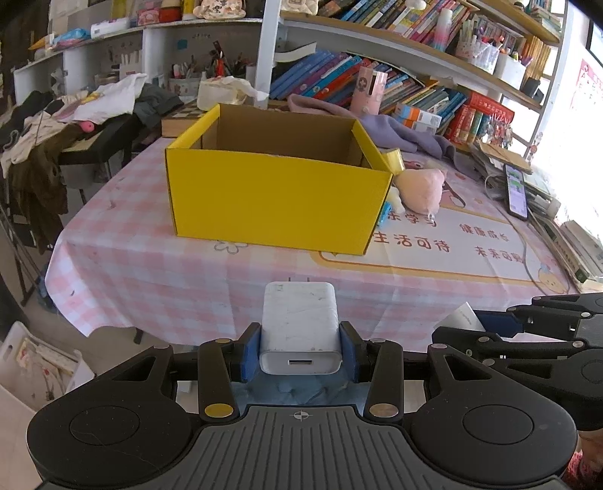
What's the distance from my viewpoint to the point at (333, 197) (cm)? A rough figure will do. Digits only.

29

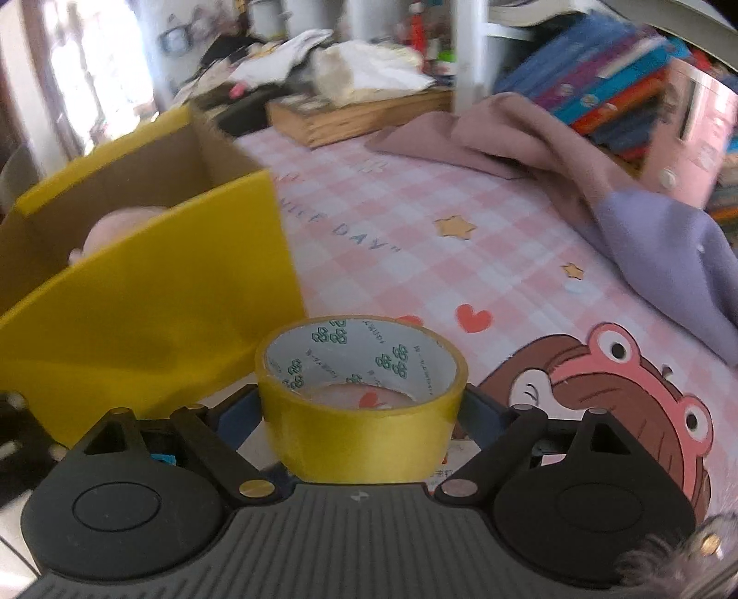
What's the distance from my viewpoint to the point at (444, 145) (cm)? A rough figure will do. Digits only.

34

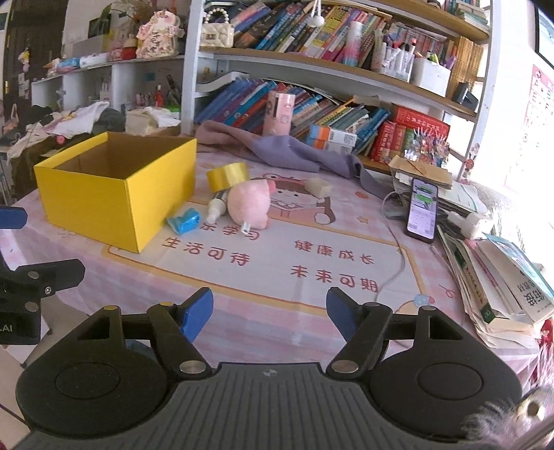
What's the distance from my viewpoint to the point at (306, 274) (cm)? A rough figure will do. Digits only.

36

